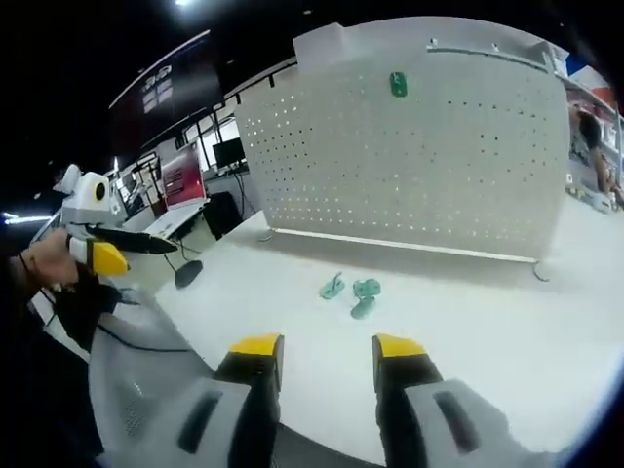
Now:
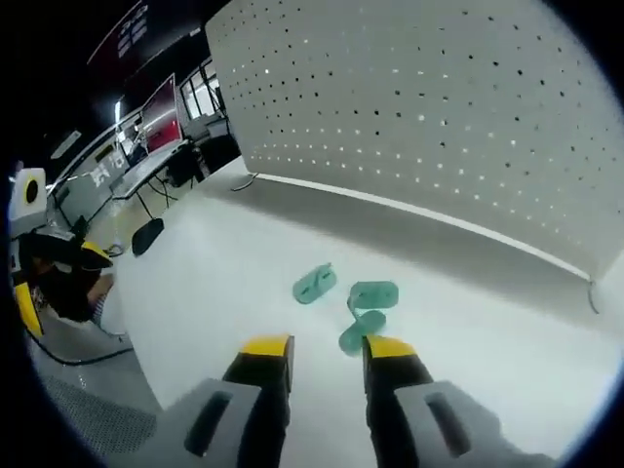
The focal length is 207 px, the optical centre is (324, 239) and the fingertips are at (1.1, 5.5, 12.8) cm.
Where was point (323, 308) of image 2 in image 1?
[339, 300]
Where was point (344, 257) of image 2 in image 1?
[349, 273]
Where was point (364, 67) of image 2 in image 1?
[364, 145]
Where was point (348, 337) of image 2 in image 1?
[357, 311]
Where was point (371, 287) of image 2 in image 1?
[366, 283]
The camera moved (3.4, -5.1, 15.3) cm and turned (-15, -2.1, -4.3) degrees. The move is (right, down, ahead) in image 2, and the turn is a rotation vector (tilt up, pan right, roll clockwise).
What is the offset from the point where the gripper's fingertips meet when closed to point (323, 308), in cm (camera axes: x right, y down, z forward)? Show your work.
Match in image 1: (339, 300)
Lens distortion: small
Without the rotation = (339, 300) rotated by (15, 2.1, 4.3) degrees = (343, 245)
Disparity in y = 245 - 308 = -63 px
Pixels from centre = 245 - 239 = 6 px
Depth = (focal length * move down - pixels from centre * move ahead) / disparity = (207 * (-5.1) - 6 * 15.3) / (-63) = (-1055.7 - 91.8) / (-63) = -1147.5 / (-63) = 18.2 cm
Right of the camera ≈ -0.1 cm
Down from the camera ≈ 6.4 cm
Offset = (right, down, depth) - fingertips = (-0.1, 6.4, 18.2) - (1.1, 5.5, 12.8) = (-1.2, 0.9, 5.4) cm
Between the fingers? no
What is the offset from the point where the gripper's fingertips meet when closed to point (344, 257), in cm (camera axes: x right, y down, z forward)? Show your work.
Match in image 1: (349, 273)
Lens distortion: small
Without the rotation = (349, 273) rotated by (15, 2.1, 4.3) degrees = (356, 221)
Disparity in y = 221 - 257 = -36 px
Pixels from centre = 221 - 239 = -18 px
Depth = (focal length * move down - pixels from centre * move ahead) / disparity = (207 * (-5.1) - (-18) * 15.3) / (-36) = (-1055.7 - (-275.4)) / (-36) = -780.3 / (-36) = 21.7 cm
Right of the camera = (x - centre x) * depth / focal length = (344 - 324) * 21.7 / 207 = 2.1 cm
Down from the camera = (y - centre y) * depth / focal length = (257 - 239) * 21.7 / 207 = 1.9 cm
Offset = (right, down, depth) - fingertips = (2.1, 1.9, 21.7) - (1.1, 5.5, 12.8) = (1.0, -3.6, 8.9) cm
Between the fingers? no
